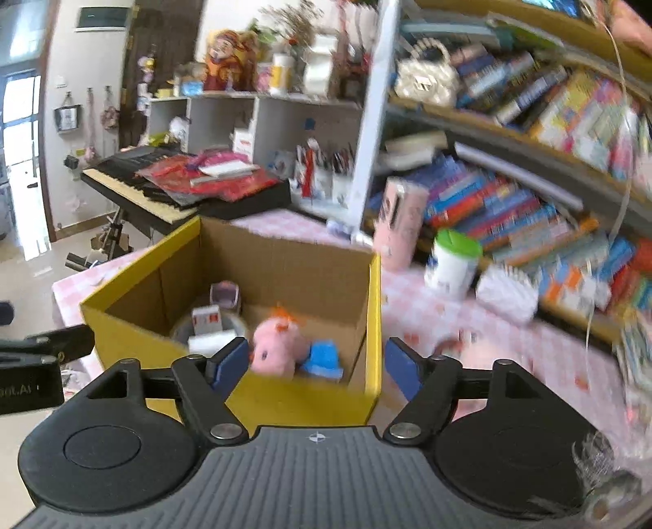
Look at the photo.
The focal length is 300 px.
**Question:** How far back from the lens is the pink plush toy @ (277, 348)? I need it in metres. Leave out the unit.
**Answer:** 0.299

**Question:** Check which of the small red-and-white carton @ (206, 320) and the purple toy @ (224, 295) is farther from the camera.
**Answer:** purple toy

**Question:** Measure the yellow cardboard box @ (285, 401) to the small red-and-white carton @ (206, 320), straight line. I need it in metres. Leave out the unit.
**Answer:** 0.163

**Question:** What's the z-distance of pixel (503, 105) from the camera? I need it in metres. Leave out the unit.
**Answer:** 0.477

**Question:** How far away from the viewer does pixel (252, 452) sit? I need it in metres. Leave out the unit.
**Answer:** 0.049

